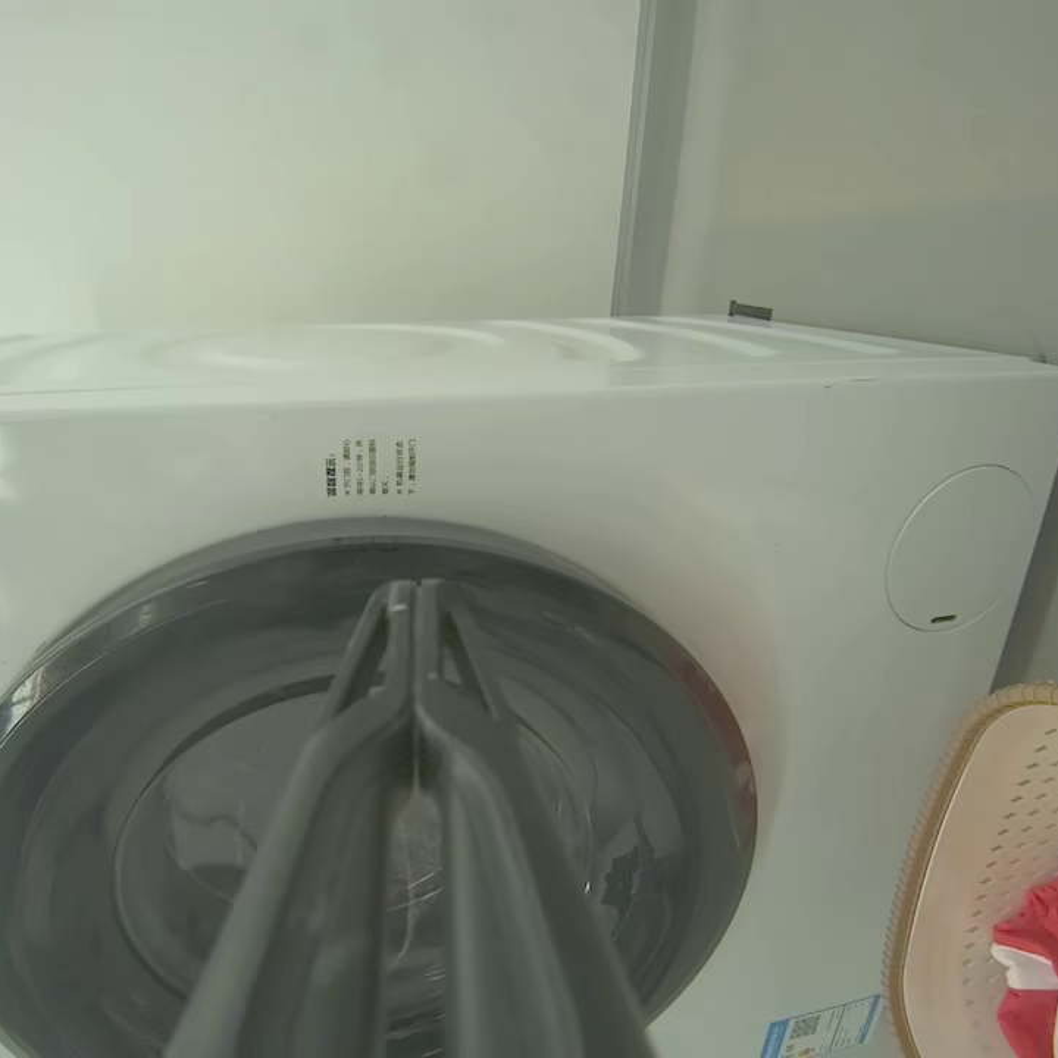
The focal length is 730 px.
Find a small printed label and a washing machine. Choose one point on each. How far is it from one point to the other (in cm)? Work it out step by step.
Small printed label: pixel (369, 468), depth ≈ 37.7 cm
Washing machine: pixel (5, 556), depth ≈ 36.7 cm
Offset in the image plane ≈ 19.0 cm
Depth offset = 37.7 - 36.7 = 1.0 cm
Total distance = √(offset in the image plane² + depth offset²) = √(19.0² + 1.0²) = 19.0 cm
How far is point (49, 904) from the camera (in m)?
0.420
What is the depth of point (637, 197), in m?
0.867
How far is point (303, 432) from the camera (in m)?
0.367
